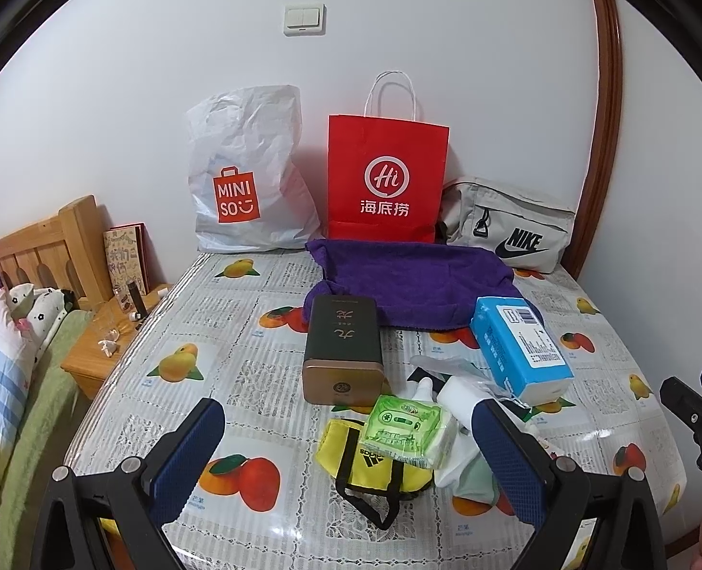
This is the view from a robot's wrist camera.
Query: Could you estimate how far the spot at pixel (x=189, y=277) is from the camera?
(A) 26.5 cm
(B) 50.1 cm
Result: B
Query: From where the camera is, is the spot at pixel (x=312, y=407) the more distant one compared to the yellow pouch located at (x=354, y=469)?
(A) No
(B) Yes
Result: B
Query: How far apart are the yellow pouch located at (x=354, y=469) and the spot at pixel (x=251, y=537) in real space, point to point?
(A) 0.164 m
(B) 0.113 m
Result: B
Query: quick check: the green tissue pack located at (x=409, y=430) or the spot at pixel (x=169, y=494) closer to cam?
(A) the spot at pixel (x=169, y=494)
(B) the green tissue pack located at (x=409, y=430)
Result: A
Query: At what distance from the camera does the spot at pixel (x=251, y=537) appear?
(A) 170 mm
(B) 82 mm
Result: A
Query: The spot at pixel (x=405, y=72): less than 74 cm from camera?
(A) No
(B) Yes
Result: B
